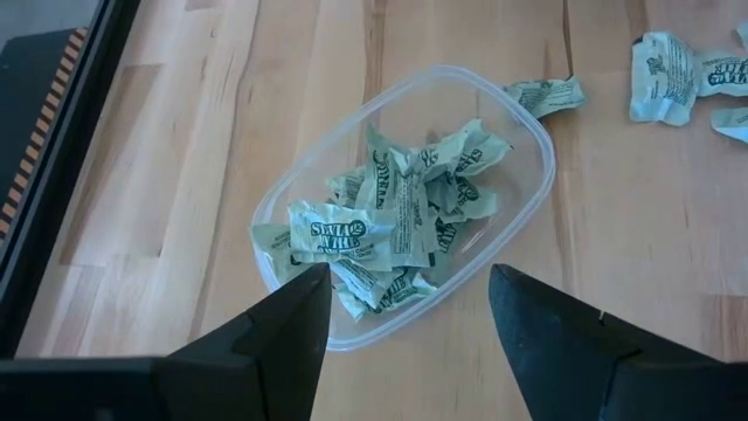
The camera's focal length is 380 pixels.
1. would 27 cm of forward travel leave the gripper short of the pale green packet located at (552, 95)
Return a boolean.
False
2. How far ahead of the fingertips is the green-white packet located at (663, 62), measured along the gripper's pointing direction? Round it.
Roughly 13 cm.
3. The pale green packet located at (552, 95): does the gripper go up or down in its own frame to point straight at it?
Up.
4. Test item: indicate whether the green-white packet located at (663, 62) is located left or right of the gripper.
Right.
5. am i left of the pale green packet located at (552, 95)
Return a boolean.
True
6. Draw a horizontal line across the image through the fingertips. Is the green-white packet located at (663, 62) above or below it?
Above.
